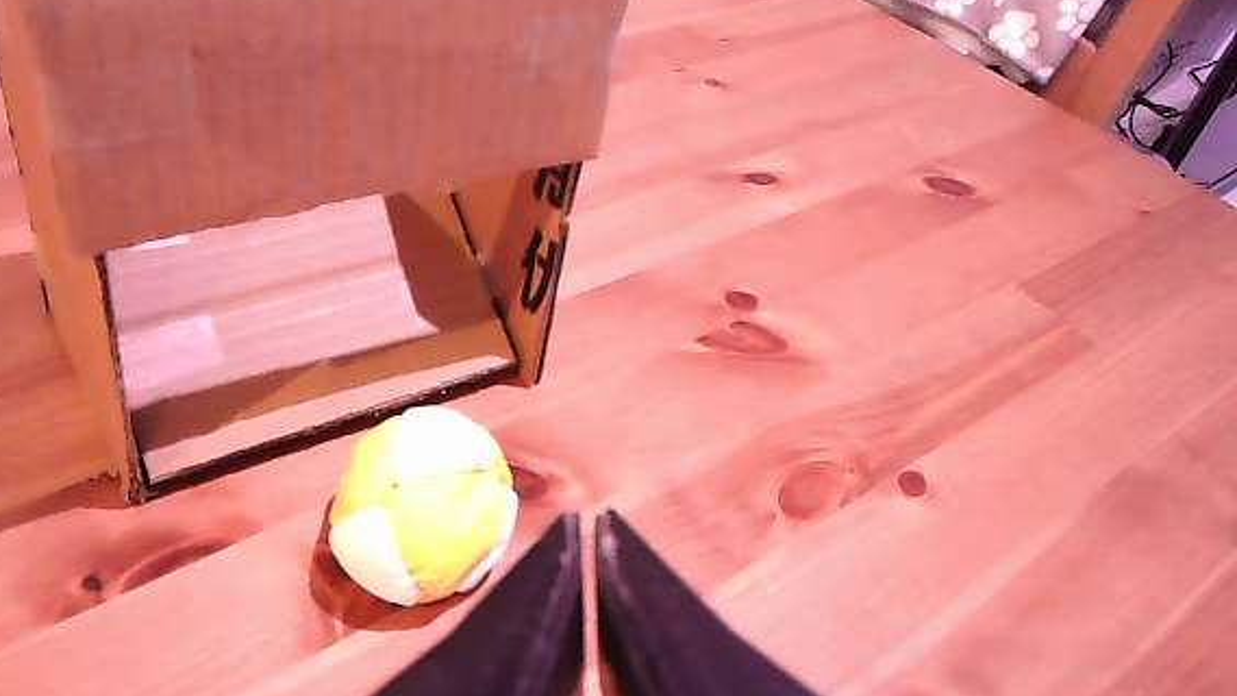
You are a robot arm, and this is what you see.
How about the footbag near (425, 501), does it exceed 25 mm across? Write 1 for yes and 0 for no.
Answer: 1
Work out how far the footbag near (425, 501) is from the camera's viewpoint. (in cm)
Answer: Relative to the camera, the footbag near (425, 501) sits at a depth of 27.2 cm.
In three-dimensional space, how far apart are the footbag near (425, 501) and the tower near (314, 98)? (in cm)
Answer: The real-world distance between the footbag near (425, 501) and the tower near (314, 98) is approximately 11.1 cm.
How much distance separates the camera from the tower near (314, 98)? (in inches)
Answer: The estimated depth of the tower near (314, 98) from the camera is 9.4 in.
